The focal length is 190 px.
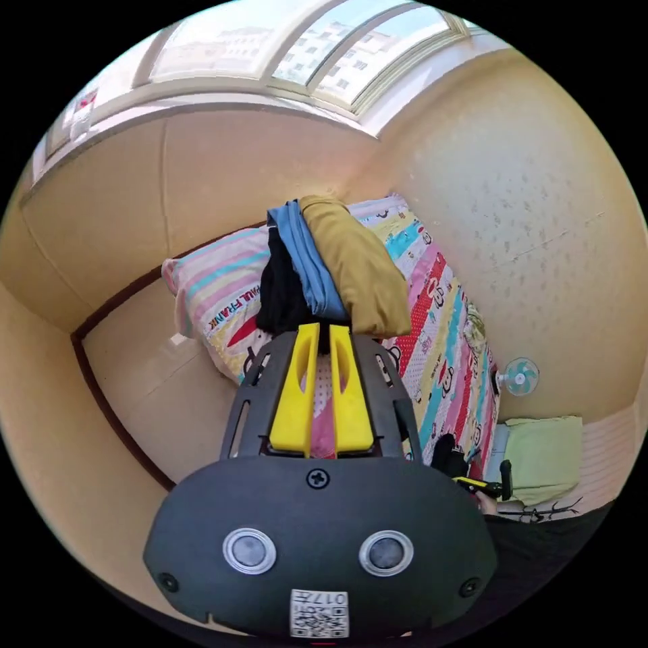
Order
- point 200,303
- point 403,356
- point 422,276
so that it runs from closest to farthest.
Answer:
point 200,303
point 403,356
point 422,276

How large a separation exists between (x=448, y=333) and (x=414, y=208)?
1094mm

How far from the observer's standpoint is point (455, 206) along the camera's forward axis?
44.25 inches

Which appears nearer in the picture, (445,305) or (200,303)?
(200,303)

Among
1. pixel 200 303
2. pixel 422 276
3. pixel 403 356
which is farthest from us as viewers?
pixel 422 276

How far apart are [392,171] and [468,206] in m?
0.694

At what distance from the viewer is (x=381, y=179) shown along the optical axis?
1.333 meters

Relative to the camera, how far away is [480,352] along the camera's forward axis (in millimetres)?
1277

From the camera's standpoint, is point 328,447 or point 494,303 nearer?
point 328,447

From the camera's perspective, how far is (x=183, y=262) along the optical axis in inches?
15.14

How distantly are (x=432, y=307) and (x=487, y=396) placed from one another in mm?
1021

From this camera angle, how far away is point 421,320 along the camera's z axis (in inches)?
35.81

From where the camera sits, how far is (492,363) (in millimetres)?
1477

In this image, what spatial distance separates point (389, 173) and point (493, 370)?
2094mm

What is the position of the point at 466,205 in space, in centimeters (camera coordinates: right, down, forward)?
(109.4, -97.8, 106.1)

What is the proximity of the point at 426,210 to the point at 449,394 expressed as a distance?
1425mm

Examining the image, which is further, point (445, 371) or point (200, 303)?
point (445, 371)

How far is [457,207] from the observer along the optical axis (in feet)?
3.671

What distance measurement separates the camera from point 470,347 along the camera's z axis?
48.42 inches

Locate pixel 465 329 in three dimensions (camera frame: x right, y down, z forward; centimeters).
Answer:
(106.0, -0.2, 124.2)

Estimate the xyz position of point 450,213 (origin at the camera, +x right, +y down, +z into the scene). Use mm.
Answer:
(998, -945, 1183)

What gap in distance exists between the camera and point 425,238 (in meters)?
1.303

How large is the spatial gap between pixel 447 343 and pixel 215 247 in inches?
47.44
